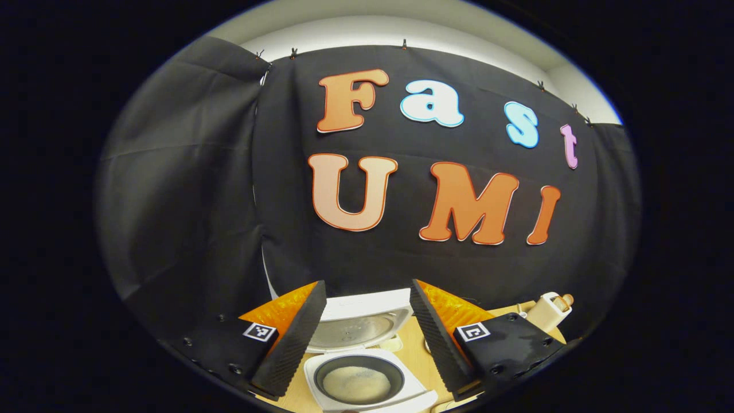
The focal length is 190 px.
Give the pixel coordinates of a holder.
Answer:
[549, 310]

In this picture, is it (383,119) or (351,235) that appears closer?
(383,119)

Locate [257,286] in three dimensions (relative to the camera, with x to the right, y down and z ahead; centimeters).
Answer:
(-54.7, 44.1, 70.8)

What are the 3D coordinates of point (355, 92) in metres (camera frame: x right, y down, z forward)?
(-0.045, -0.466, 0.529)

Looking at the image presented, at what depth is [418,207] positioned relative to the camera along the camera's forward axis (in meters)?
0.57

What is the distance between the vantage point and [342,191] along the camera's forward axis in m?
0.61

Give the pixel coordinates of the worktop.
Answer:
(416,358)

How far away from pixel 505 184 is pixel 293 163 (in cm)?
78.4

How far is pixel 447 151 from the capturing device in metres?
0.52

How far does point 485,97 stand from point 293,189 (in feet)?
2.78

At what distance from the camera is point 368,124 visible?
0.55 m

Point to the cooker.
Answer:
[367,378]

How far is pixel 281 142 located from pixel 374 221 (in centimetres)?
50.3

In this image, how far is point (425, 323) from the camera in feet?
0.31

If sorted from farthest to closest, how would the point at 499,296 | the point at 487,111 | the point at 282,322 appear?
the point at 499,296 > the point at 487,111 > the point at 282,322

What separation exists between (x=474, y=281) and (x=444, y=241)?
0.840 ft

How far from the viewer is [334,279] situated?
69.3cm

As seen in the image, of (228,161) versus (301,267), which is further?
(301,267)

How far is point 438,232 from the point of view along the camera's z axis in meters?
0.57

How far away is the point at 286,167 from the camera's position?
0.65m
